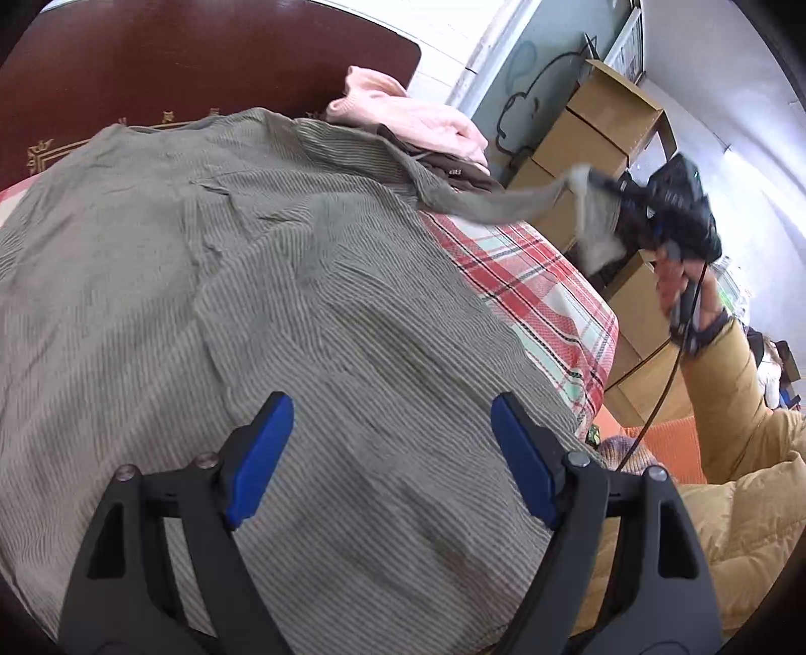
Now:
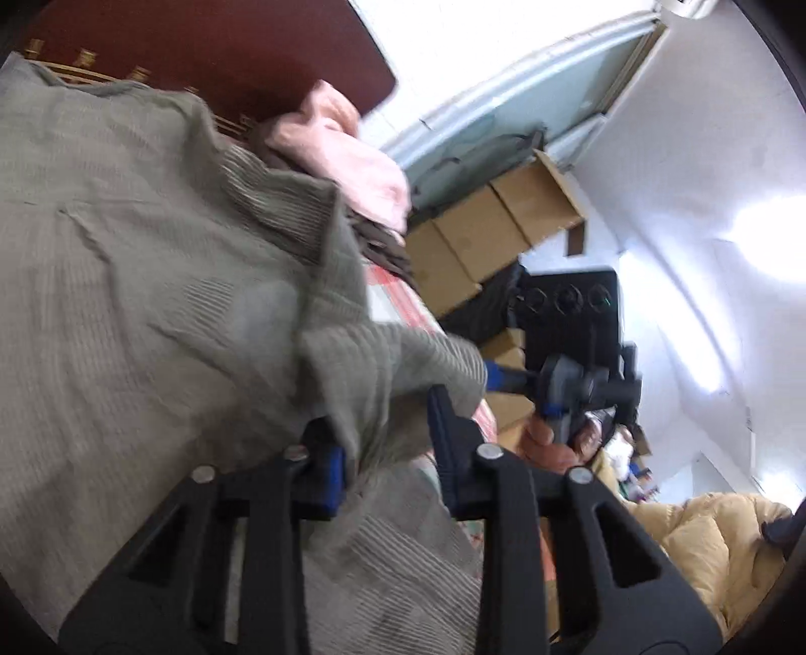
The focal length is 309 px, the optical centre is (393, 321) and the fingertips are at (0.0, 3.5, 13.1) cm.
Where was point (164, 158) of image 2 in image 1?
[255, 147]
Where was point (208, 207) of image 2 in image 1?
[296, 165]
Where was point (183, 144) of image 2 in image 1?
[264, 137]
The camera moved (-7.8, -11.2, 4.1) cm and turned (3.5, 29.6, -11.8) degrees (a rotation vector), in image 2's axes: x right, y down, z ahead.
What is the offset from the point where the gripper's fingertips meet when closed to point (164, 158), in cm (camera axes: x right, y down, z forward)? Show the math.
In image 1: (255, 147)
Lens distortion: too large to triangulate
Depth ≈ 14.4 cm
Right of the camera ≈ -15.6 cm
Down from the camera ≈ -11.0 cm
From the fingertips = (right, down, depth) - fingertips = (-15.6, -11.0, 14.4) - (0.0, 3.5, 13.1) = (-15.6, -14.5, 1.3) cm
Is that point where the fingertips would close? no
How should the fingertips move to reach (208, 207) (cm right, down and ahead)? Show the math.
In image 1: (296, 165)
Lens distortion: too large to triangulate
Depth ≈ 16.5 cm
Right of the camera ≈ -12.0 cm
Down from the camera ≈ -7.4 cm
From the fingertips = (right, down, depth) - fingertips = (-12.0, -7.4, 16.5) - (0.0, 3.5, 13.1) = (-12.0, -10.9, 3.4) cm
Is that point where the fingertips would close? no
